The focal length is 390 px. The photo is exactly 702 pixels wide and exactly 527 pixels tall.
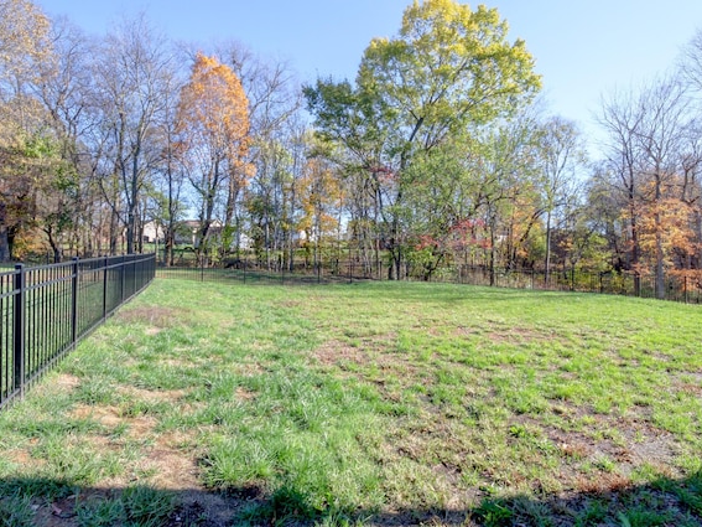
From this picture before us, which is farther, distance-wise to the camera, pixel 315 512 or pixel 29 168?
pixel 29 168

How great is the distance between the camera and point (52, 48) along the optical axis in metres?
19.2

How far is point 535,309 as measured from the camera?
9.23 metres

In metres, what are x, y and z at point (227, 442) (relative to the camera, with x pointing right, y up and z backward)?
(-0.82, -1.19, -2.63)

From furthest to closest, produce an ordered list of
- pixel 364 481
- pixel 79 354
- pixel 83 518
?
pixel 79 354, pixel 364 481, pixel 83 518

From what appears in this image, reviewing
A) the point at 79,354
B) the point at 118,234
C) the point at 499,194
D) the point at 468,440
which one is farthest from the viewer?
the point at 118,234

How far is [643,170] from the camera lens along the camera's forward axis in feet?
67.5

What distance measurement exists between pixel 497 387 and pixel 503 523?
2026mm

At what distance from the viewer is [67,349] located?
14.1ft

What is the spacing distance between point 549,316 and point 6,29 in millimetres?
21254

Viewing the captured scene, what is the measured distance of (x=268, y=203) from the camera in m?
25.1

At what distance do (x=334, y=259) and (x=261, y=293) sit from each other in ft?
36.1

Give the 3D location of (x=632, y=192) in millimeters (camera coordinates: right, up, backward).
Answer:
(15487, 3887, -20724)

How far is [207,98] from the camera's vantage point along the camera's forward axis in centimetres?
2324

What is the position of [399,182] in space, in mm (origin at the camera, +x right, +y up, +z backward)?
(2200, 3628, -17462)

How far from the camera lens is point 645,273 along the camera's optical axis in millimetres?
20327

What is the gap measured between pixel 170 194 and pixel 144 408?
26900 mm

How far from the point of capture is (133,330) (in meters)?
5.60

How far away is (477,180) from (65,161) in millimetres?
20599

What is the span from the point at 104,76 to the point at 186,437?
23.3 meters

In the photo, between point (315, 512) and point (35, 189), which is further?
point (35, 189)

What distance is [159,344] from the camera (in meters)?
5.01

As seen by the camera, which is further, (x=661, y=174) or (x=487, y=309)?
(x=661, y=174)
